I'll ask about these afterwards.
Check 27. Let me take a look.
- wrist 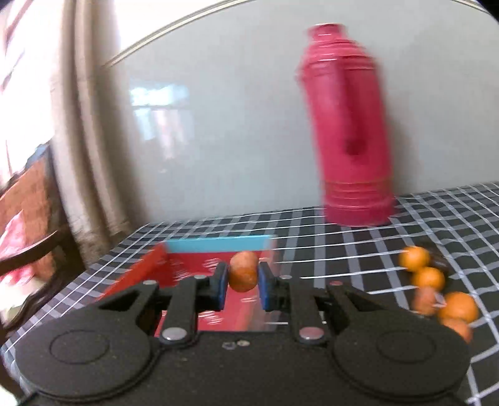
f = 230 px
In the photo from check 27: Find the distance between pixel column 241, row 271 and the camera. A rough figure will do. It's about 14 cm away.
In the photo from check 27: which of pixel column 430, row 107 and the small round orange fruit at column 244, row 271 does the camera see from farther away Looks like pixel column 430, row 107.
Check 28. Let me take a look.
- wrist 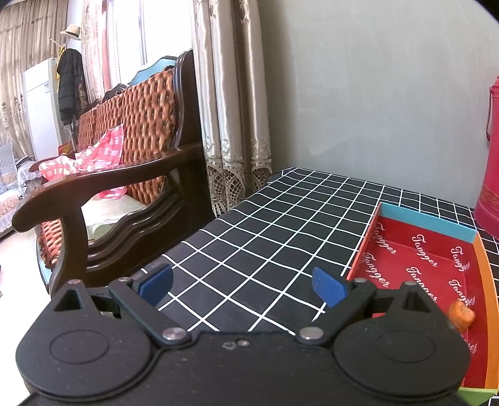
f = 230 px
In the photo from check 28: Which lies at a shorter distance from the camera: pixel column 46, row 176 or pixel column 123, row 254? Pixel column 123, row 254 is the nearer one.
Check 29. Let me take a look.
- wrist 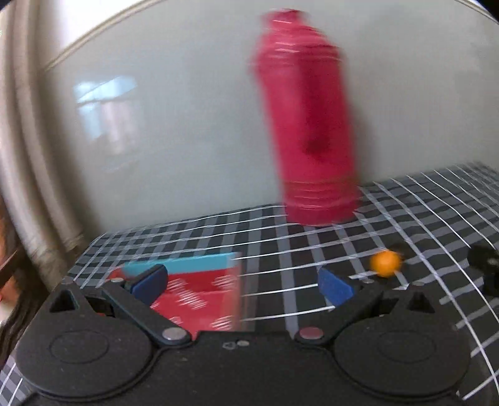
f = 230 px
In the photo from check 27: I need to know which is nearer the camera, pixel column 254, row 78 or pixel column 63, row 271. Pixel column 254, row 78 is in front.
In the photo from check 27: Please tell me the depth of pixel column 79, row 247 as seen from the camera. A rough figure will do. The camera is 59 cm from pixel column 79, row 247.
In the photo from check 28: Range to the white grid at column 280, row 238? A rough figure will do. The white grid at column 280, row 238 sits about 34 cm away.
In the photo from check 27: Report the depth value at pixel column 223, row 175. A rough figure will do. Depth: 55 cm.
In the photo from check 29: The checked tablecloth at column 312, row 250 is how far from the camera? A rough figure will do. The checked tablecloth at column 312, row 250 sits about 32 cm away.
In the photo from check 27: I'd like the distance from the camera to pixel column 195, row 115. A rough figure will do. Around 52 cm.
